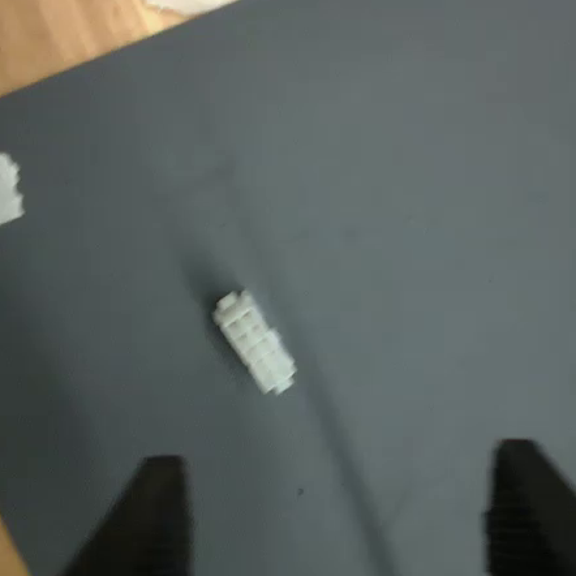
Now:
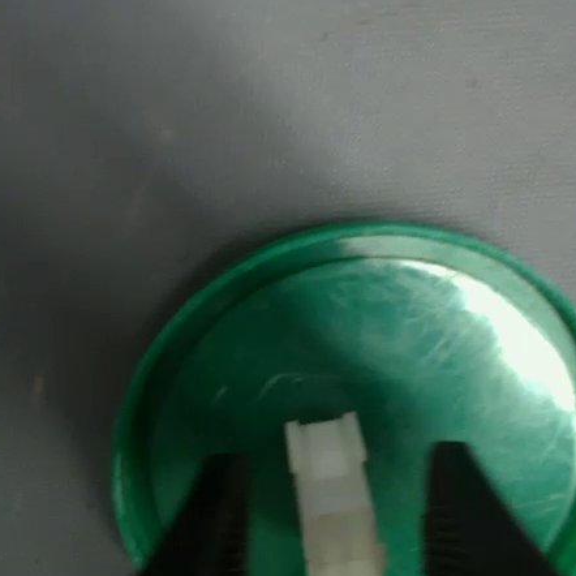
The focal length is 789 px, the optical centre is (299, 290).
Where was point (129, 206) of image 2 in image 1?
out of view
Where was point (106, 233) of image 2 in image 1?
out of view
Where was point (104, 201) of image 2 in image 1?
out of view
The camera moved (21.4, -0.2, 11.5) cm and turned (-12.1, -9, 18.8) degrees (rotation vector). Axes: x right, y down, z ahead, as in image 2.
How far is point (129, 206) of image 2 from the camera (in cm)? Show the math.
Same point in image 1: out of view, so can't triangulate
Estimated depth ≈ 13.4 cm
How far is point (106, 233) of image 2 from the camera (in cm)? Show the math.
Same point in image 1: out of view, so can't triangulate
Estimated depth ≈ 13.5 cm
